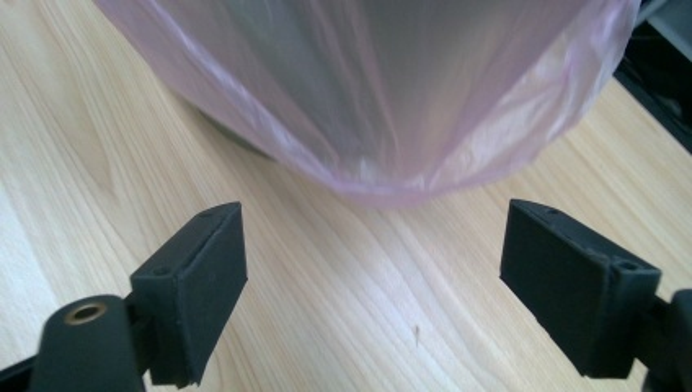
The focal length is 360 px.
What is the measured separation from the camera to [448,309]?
0.21 m

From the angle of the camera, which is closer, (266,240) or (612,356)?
(612,356)

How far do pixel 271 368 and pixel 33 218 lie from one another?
136 millimetres

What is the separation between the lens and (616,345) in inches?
2.57

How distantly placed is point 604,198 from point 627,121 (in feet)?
0.40

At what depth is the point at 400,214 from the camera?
0.764 ft

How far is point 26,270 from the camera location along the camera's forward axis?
0.16m

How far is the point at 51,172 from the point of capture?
181 mm

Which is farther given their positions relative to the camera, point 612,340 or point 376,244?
point 376,244

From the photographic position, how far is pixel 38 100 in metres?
0.20

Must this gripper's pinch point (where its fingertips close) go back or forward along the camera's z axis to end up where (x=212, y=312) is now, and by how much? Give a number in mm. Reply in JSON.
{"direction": "back", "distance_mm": 37}

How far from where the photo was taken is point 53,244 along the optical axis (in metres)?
0.17

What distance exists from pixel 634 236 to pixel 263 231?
0.30 metres

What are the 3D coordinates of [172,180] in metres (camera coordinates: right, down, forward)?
(-0.097, -0.009, 0.198)

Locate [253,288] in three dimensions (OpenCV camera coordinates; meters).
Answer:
(-0.048, 0.048, 0.186)

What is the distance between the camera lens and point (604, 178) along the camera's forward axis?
311 millimetres

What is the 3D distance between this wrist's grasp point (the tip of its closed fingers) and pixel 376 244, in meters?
0.11

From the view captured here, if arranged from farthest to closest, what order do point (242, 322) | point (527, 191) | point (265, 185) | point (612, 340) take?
point (527, 191) → point (265, 185) → point (242, 322) → point (612, 340)

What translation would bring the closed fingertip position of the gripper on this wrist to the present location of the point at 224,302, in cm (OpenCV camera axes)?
(-3.7, 1.6, -3.1)

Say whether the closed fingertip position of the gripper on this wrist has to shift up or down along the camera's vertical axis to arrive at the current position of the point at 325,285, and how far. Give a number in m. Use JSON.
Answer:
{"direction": "down", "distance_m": 0.041}

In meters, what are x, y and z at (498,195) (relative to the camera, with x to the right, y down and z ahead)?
(0.116, -0.001, 0.266)

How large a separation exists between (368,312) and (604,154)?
0.28 meters

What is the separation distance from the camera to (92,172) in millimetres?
187

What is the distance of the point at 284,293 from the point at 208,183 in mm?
76

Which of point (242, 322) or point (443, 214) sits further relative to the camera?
point (443, 214)

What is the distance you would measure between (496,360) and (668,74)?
211.0cm

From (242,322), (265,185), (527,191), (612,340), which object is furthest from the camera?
(527,191)
